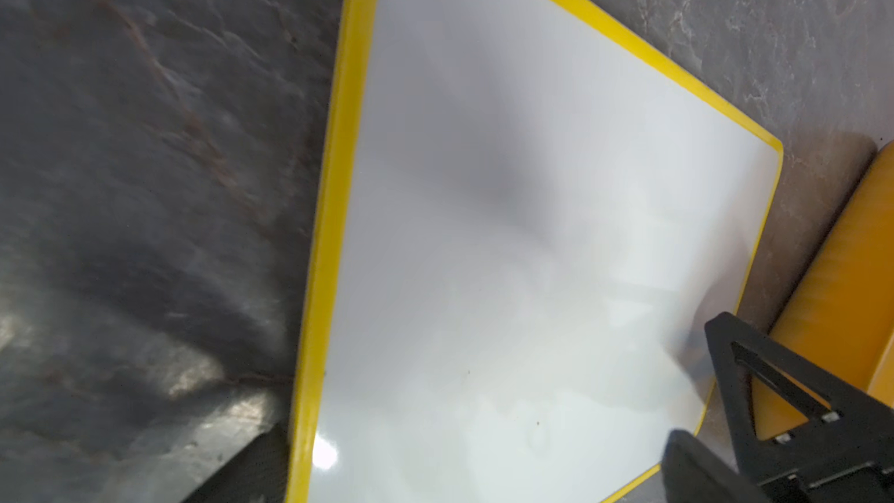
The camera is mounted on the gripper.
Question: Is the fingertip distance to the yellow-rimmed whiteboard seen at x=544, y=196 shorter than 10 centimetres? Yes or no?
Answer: yes

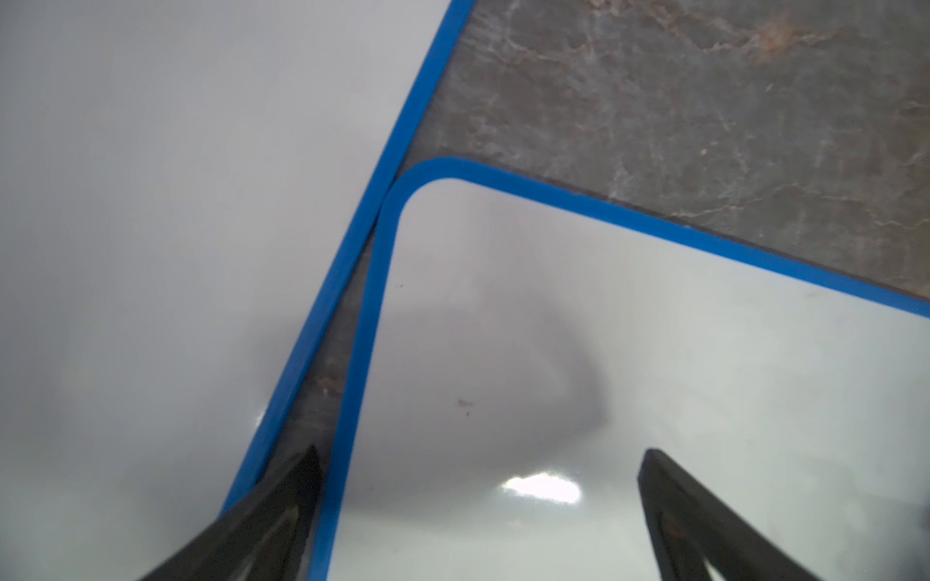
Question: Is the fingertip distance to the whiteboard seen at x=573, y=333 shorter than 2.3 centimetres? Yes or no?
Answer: no

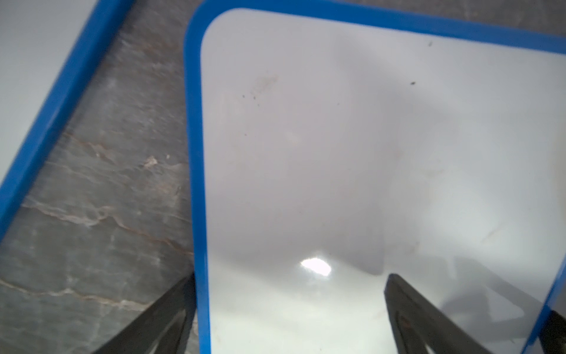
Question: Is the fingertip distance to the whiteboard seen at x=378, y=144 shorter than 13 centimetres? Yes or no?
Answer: yes

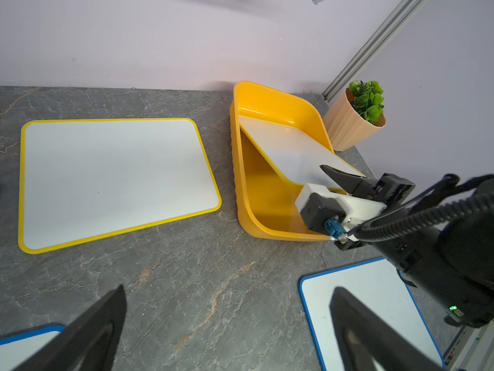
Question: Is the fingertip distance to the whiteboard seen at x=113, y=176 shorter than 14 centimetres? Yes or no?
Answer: no

